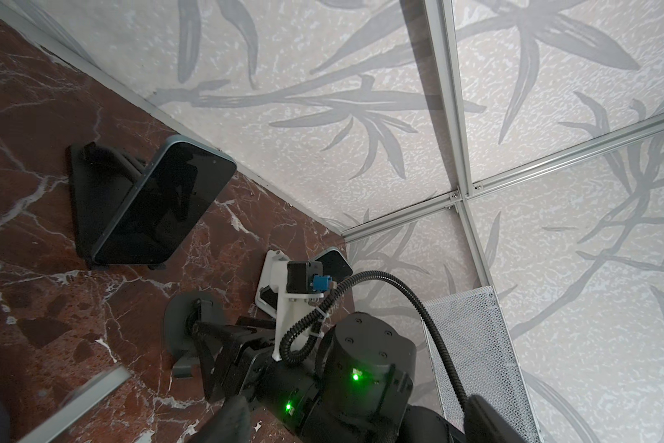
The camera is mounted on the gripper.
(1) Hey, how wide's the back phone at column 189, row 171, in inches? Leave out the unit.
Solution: 2.9
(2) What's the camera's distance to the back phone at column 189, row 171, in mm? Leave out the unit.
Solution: 254
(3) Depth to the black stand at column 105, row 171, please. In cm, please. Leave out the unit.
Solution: 30.5
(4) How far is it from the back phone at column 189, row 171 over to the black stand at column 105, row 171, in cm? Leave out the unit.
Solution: 13.1
